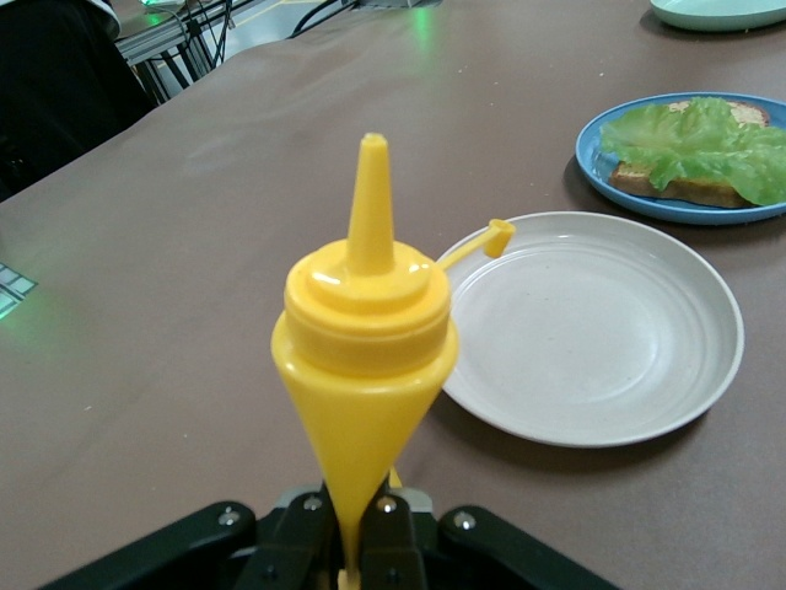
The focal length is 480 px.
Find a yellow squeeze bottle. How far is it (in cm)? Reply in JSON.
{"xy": [364, 344], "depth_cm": 9.9}
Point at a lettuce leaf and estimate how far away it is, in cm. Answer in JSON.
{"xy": [700, 141], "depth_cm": 38.4}
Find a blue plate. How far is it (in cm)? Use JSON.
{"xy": [596, 165], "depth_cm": 43.0}
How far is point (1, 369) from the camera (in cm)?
40.7
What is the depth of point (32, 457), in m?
0.335
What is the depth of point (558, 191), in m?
0.438
